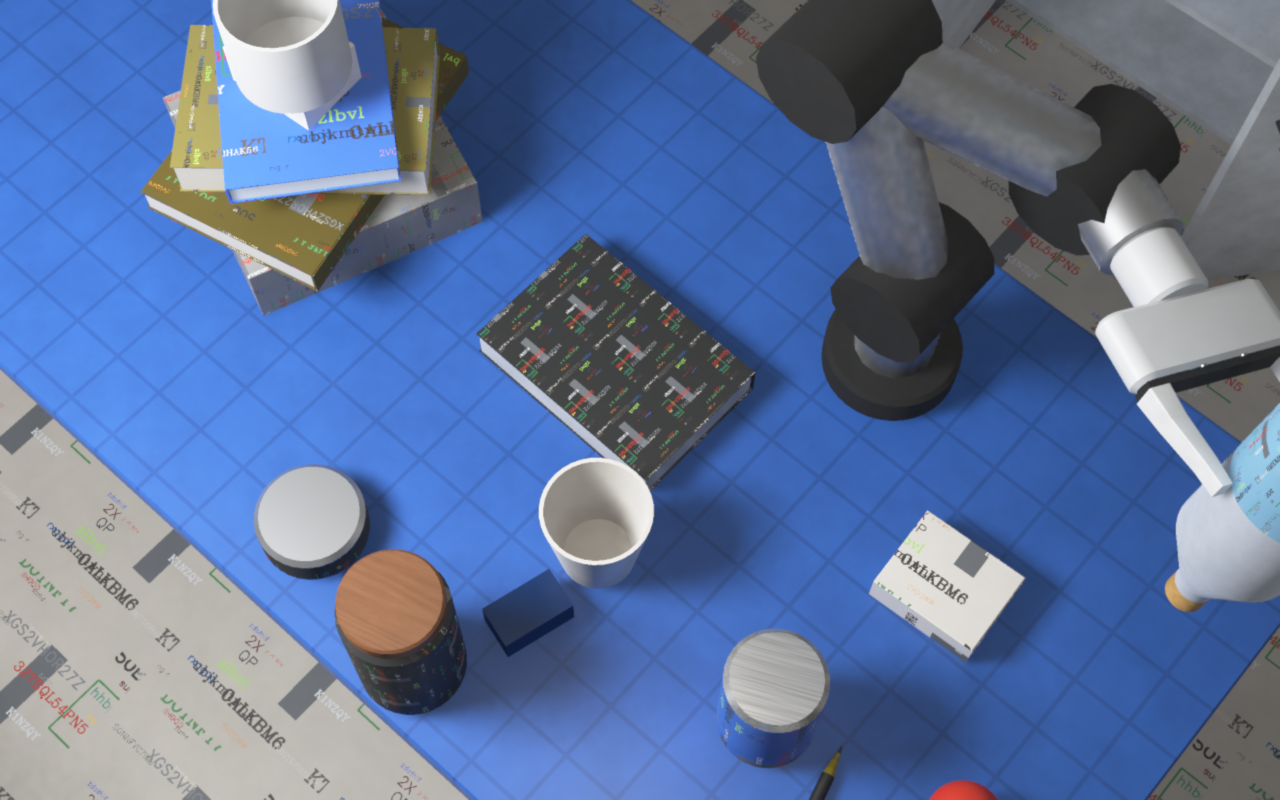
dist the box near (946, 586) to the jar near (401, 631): 0.42 m.
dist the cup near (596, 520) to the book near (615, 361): 0.13 m.
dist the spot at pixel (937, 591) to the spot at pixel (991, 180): 1.07 m.
